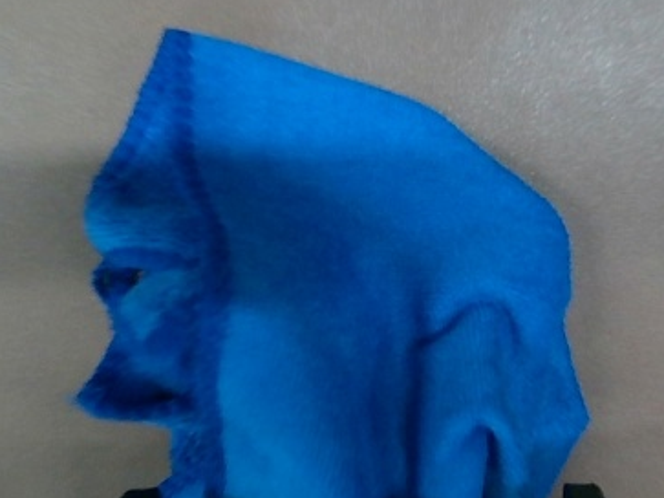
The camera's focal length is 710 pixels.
Checking: how far is the spot at (x=275, y=8) from my camera right now? Use centimeters. Roughly 17.0 centimeters from the viewpoint.
Along the viewing direction, how far away is the wad at (x=352, y=334)? Use centimeters. 15.7 centimeters from the camera.
Which of these two is further from the camera: the spot at (x=337, y=28), the spot at (x=75, y=478)? The spot at (x=75, y=478) sits farther back.
depth of the spot at (x=251, y=160)
Use centimeters. Depth: 16.1 centimeters.
Depth reading at the spot at (x=189, y=213)? Use centimeters. It's roughly 16.2 centimeters from the lens.
